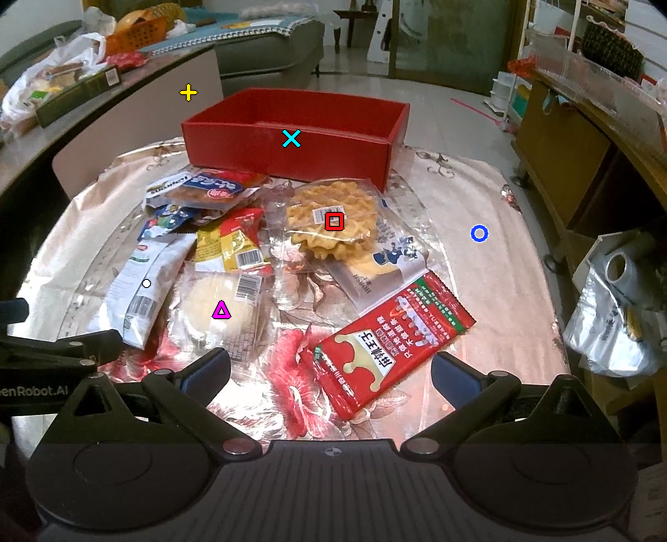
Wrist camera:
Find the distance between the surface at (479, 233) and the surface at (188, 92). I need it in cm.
around 69.4 cm
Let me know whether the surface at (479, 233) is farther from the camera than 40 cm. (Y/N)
N
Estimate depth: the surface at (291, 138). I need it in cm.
around 32.4 cm
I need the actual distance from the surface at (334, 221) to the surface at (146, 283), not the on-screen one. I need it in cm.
around 17.6 cm
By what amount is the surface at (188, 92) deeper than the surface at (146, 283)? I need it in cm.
around 33.5 cm
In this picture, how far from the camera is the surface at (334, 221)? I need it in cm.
around 25.5 cm
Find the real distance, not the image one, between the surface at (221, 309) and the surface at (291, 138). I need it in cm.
around 21.6 cm
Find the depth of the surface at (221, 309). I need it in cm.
around 21.3 cm
